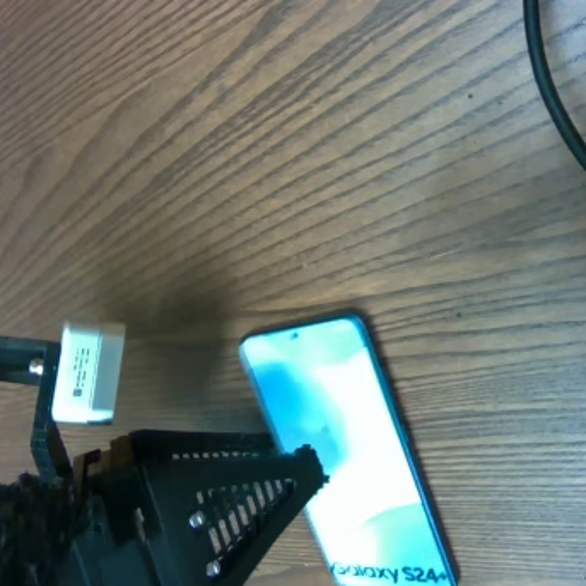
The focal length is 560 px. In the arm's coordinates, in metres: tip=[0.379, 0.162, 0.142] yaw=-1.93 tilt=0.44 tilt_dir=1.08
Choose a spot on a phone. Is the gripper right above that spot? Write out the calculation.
Phone: pixel (311, 364)
Spot straight below the gripper: (504, 269)
Error right in the picture ≈ -0.085 m
Error up in the picture ≈ -0.058 m
Picture right, in the arm's axes = (cos(yaw), sin(yaw)) = (cos(-1.93), sin(-1.93)) = (-0.352, -0.936)
Picture up, in the arm's axes = (-sin(yaw), cos(yaw)) = (0.936, -0.352)
Move = error right × picture right + error up × picture up = -0.085 × (-0.352, -0.936) + (-0.058) × (0.936, -0.352) = (-0.024, 0.100) m
New position = tip + move = (0.379, 0.162) + (-0.024, 0.100) = (0.355, 0.262) m
Distance to move = √((-0.024)² + 0.100²) = 0.103 m
Lined up (within 0.02 m)? 0.103 ≥ 0.02, so no
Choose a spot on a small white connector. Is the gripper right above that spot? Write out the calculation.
Small white connector: pixel (93, 342)
Spot straight below the gripper: (504, 269)
Error right in the picture ≈ -0.145 m
Error up in the picture ≈ -0.028 m
Picture right, in the arm's axes = (cos(yaw), sin(yaw)) = (cos(-1.93), sin(-1.93)) = (-0.352, -0.936)
Picture up, in the arm's axes = (-sin(yaw), cos(yaw)) = (0.936, -0.352)
Move = error right × picture right + error up × picture up = -0.145 × (-0.352, -0.936) + (-0.028) × (0.936, -0.352) = (0.025, 0.146) m
New position = tip + move = (0.379, 0.162) + (0.025, 0.146) = (0.404, 0.308) m
Distance to move = √(0.025² + 0.146²) = 0.148 m
Lined up (within 0.02 m)? 0.148 ≥ 0.02, so no
